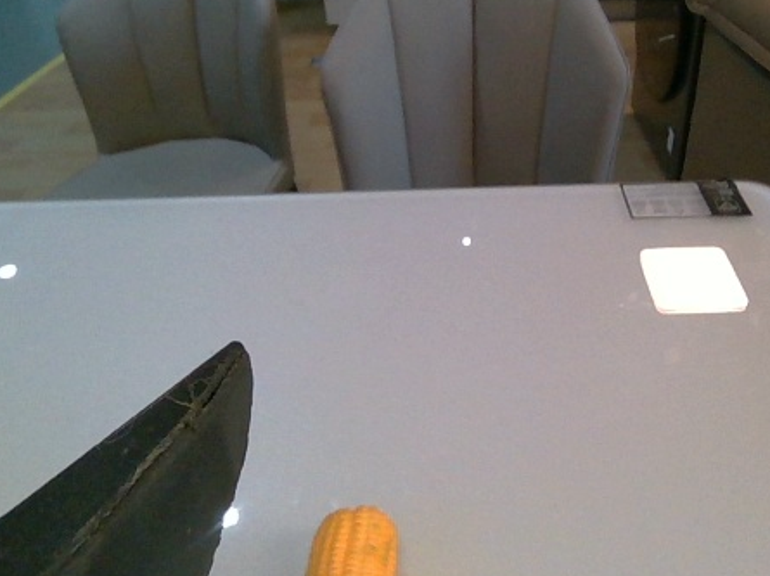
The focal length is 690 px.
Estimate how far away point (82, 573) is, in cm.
6.4
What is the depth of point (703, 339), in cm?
61.7
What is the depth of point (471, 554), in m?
0.436
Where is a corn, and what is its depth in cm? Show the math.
Position in the image: (352, 563)
Opposite edges: (308, 565), (397, 565)
Apparent span = 397 - 308 = 89 px
Physical span ≈ 4.8 cm
Depth = focal length · physical span / apparent span = 690 · 4.8 / 89 = 37.2 cm
